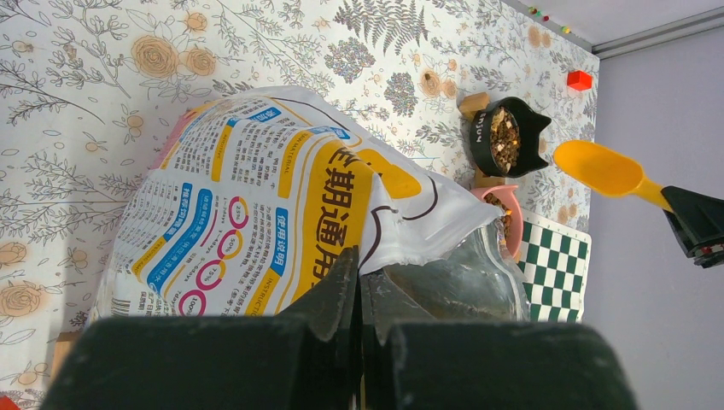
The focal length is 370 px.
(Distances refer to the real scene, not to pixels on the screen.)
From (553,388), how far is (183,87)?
0.41 meters

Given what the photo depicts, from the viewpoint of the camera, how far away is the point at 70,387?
30 mm

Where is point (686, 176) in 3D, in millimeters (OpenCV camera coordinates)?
(630, -63, 707)

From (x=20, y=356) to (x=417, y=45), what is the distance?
0.56 meters

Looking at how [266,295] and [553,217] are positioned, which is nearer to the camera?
[266,295]

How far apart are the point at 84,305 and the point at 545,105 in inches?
30.34

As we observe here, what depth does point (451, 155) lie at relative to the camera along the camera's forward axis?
57.2 centimetres

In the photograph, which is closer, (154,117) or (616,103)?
(154,117)

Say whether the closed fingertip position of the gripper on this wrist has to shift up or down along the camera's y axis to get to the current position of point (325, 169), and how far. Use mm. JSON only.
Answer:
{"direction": "up", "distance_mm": 37}

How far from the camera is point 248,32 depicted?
0.40 metres

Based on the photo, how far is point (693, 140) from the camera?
0.70m

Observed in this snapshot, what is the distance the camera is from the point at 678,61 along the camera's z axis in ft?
2.38

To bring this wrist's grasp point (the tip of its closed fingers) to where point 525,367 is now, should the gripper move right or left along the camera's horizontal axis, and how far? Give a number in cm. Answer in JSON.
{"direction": "right", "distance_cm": 1.6}

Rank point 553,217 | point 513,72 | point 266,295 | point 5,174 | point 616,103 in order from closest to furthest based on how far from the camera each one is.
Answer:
point 266,295
point 5,174
point 513,72
point 553,217
point 616,103

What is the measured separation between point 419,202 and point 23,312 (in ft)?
1.15

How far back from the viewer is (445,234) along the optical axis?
16.4 centimetres

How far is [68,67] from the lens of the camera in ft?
1.03

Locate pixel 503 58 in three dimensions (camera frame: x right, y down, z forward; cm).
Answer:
(24.3, -26.1, 63.4)

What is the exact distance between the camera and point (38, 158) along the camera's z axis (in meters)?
0.31

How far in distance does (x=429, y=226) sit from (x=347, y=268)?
5.9cm

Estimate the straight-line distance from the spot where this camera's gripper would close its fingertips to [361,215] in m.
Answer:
0.02

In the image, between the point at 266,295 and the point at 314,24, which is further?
the point at 314,24

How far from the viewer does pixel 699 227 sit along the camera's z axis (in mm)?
427

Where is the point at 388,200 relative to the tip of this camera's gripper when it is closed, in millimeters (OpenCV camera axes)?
(13, -22, 3)

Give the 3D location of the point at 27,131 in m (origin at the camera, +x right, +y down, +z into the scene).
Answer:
(-0.280, -0.065, 0.302)

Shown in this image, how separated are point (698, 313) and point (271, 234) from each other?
0.86 metres

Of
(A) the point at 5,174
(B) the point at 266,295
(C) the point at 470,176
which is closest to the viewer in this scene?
(B) the point at 266,295
